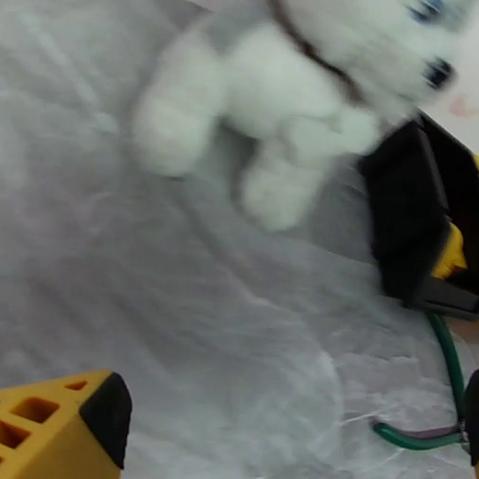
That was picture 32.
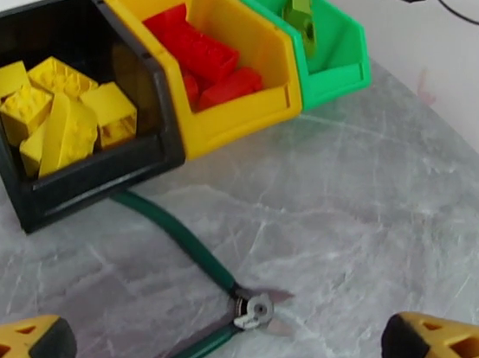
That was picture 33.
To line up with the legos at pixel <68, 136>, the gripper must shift left.
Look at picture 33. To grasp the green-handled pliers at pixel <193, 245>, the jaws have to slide left.
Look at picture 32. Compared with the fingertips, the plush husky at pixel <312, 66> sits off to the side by 5 millimetres right.
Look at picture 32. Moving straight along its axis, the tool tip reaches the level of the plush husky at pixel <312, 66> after 148 millimetres.
